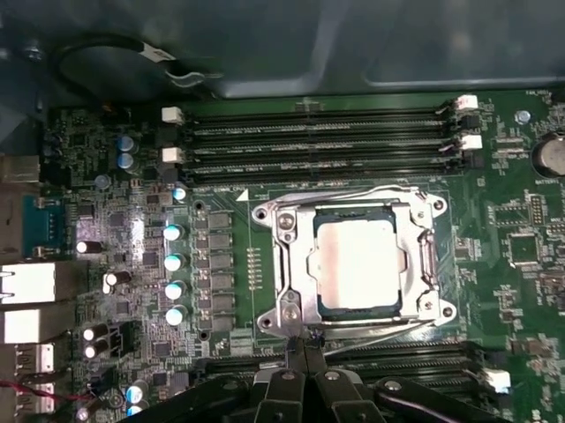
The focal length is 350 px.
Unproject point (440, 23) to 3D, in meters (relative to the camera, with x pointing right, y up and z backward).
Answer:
(0.063, 0.076, -0.136)

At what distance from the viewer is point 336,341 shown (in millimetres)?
178

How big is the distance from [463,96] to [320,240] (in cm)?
10.2

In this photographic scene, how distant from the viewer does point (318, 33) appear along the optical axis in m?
0.140

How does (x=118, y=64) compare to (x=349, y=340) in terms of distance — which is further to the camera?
(x=349, y=340)

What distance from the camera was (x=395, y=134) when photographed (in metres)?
0.187

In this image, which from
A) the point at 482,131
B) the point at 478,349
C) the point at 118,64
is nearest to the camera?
the point at 118,64

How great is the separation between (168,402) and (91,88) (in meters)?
0.147

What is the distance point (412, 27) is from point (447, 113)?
0.061m

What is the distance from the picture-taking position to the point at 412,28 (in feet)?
0.453

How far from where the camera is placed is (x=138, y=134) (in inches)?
7.34

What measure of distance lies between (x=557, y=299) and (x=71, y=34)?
25.9 cm

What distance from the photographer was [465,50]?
0.156m

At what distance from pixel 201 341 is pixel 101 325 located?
50mm

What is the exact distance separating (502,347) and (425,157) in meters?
0.109

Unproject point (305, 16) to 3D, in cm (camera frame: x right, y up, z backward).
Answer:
(0.9, 7.4, -12.9)

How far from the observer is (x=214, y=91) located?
7.29 inches

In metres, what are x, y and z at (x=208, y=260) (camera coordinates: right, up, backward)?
(-0.038, -0.023, -0.181)

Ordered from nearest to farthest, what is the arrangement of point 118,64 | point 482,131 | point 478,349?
point 118,64 < point 478,349 < point 482,131

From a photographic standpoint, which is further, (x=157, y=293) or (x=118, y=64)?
(x=157, y=293)

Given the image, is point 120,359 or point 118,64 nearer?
point 118,64

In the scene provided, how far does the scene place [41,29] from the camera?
125 mm

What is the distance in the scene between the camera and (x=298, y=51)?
0.154 metres
